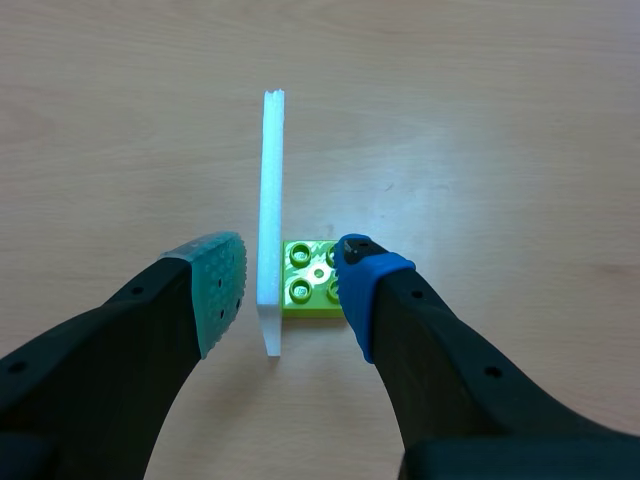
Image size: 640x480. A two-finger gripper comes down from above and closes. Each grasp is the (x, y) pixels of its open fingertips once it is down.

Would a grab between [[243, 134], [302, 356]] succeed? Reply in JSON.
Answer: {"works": true}

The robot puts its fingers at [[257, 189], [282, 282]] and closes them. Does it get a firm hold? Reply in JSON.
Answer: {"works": false, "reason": "too_narrow"}

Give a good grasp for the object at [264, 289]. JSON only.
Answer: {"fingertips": [[234, 228], [321, 229]]}

